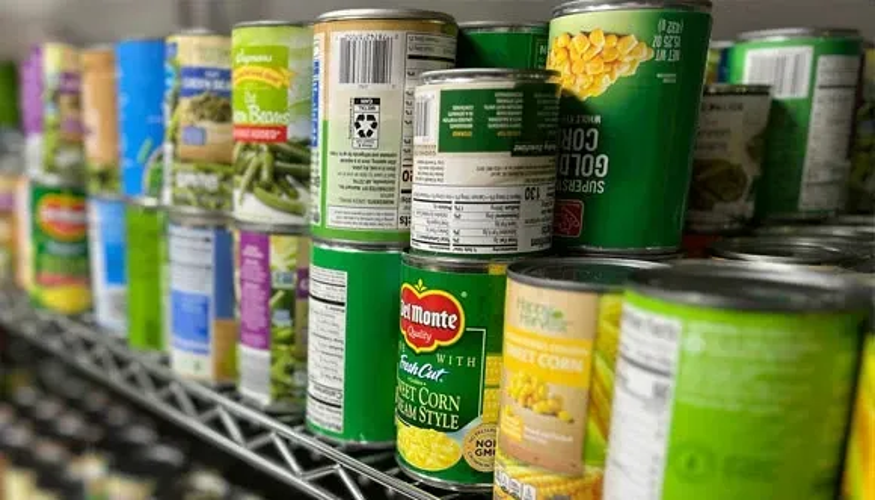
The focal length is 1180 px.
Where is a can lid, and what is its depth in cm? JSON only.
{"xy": [753, 286], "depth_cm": 37.5}
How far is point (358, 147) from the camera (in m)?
0.448
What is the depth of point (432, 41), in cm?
44.2
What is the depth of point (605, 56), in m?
0.415
